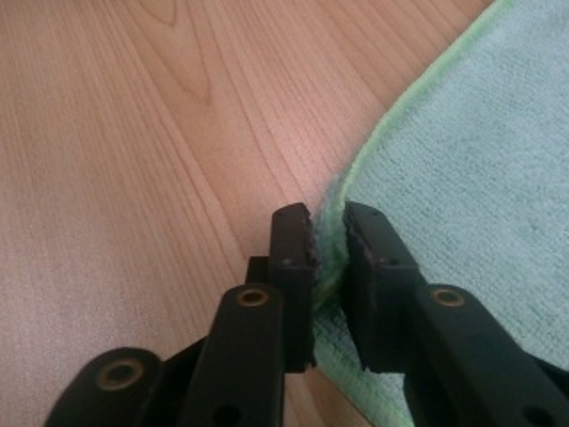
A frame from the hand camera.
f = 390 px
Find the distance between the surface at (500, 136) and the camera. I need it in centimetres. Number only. 13.1
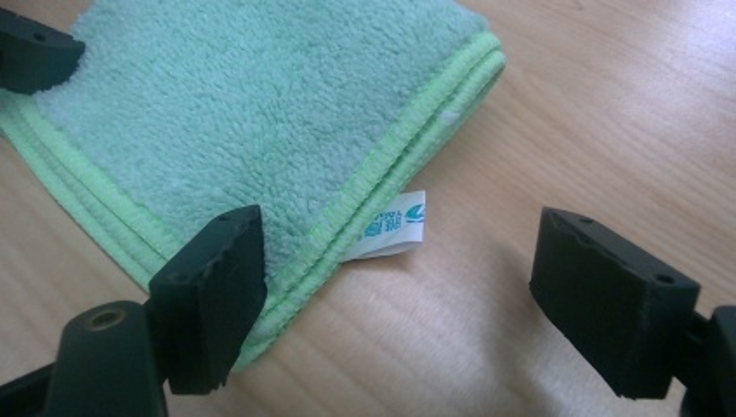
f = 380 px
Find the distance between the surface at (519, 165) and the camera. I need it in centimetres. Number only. 12.5
